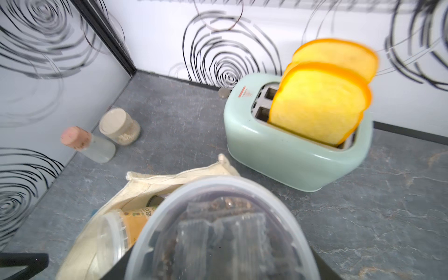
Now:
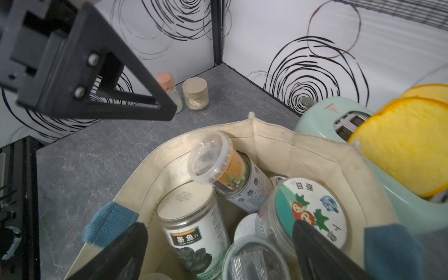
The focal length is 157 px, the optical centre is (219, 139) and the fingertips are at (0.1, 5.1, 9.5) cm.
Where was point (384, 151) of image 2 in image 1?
[298, 119]
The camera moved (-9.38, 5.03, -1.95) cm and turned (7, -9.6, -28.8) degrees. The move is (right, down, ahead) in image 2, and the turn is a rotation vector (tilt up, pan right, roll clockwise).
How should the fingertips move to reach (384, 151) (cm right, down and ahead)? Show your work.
Match in image 1: (298, 119)
Lens distortion: small
Corrected for the turn = (298, 119) rotated by (-7, 9.6, 28.8) degrees = (329, 189)
Disparity in x = 329 - 384 = -55 px
Pixels from centre = 329 - 219 = 110 px
Depth = (focal length * move right - pixels from centre * move ahead) / disparity = (157 * (-9.38) - 110 * (-1.95)) / (-55) = (-1472.66 - (-214.5)) / (-55) = -1258.16 / (-55) = 22.9 cm
Right of the camera ≈ 24.2 cm
Down from the camera ≈ 1.6 cm
Offset = (right, down, depth) - fingertips = (24.2, 1.6, 22.9) - (0.1, 5.1, 9.5) = (24.1, -3.5, 13.4) cm
Is that point where the fingertips would close? no
